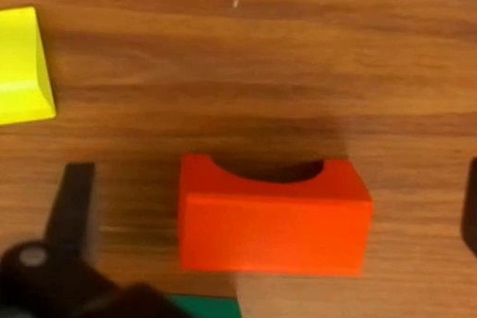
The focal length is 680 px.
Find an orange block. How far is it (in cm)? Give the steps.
Pixel: (258, 226)
Edge pixels: (179, 211), (369, 219)
Size in the image = √((369 − 179)² + (219 − 211)²) = 190 px
Actual size ≈ 5.6 cm
Distance from the camera = focal length × actual size / size in the image = 680 × 5.6 / 190 = 20.0 cm
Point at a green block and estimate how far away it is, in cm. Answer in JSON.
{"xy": [225, 305], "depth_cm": 25.8}
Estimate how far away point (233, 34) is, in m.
0.222
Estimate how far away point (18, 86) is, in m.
0.207
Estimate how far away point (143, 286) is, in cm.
9.7
